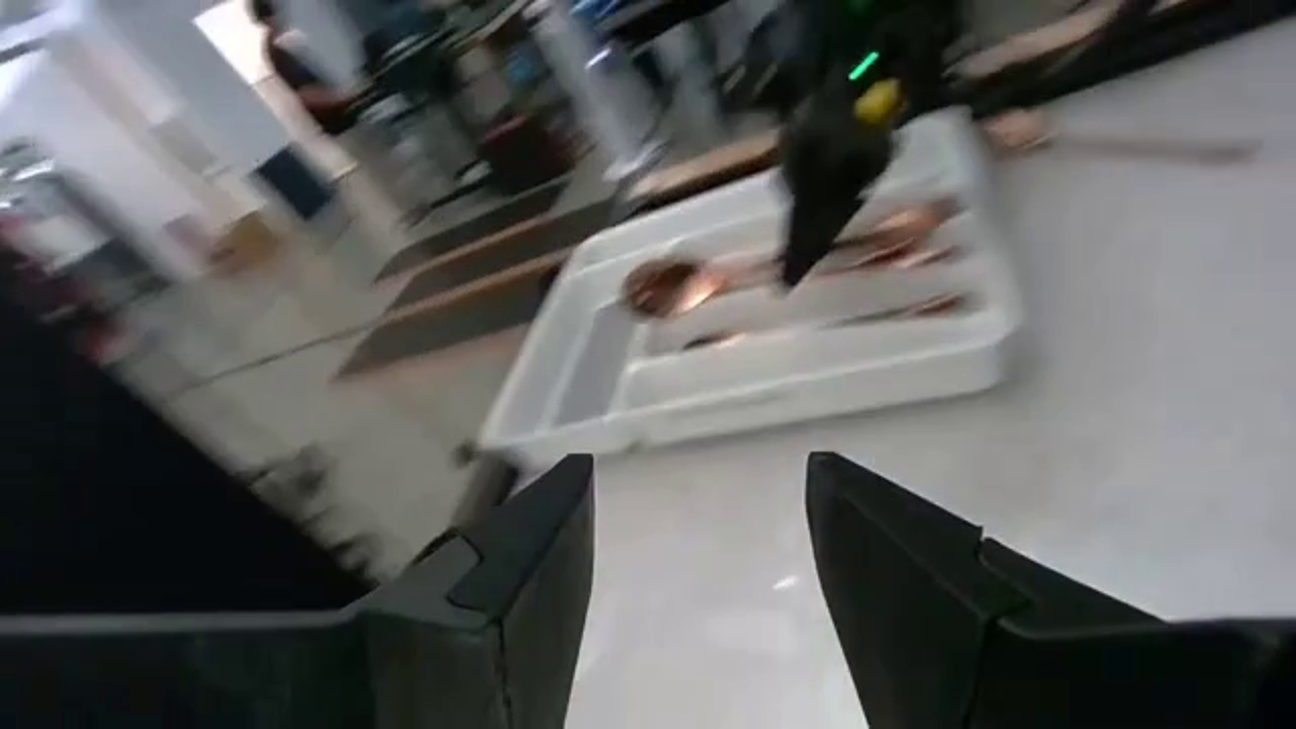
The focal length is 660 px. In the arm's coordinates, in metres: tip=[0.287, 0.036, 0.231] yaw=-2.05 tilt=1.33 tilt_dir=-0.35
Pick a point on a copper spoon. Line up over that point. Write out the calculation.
Copper spoon: at (669, 284)
Spot straight below the gripper: below the picture
Gap right in the picture ≈ -0.061 m
Gap up in the picture ≈ 0.312 m
Picture right, in the arm's axes = (cos(yaw), sin(yaw)) = (cos(-2.05), sin(-2.05)) = (-0.461, -0.887)
Picture up, in the arm's axes = (-sin(yaw), cos(yaw)) = (0.887, -0.461)
Move = gap right × picture right + gap up × picture up = -0.061 × (-0.461, -0.887) + 0.312 × (0.887, -0.461) = (0.305, -0.090) m
Goal = tip + move = (0.287, 0.036) + (0.305, -0.090) = (0.592, -0.054) m
Length of the move = √(0.305² + (-0.090)²) = 0.318 m
Lined up before the move (within 0.02 m)? 0.318 ≥ 0.02, so no
